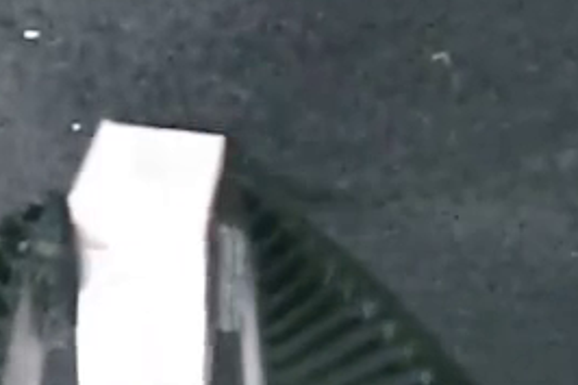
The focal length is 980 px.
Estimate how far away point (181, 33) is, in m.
0.116
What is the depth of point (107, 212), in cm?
12.2
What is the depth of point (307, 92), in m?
0.118
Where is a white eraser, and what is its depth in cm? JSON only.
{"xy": [144, 342], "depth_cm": 13.2}
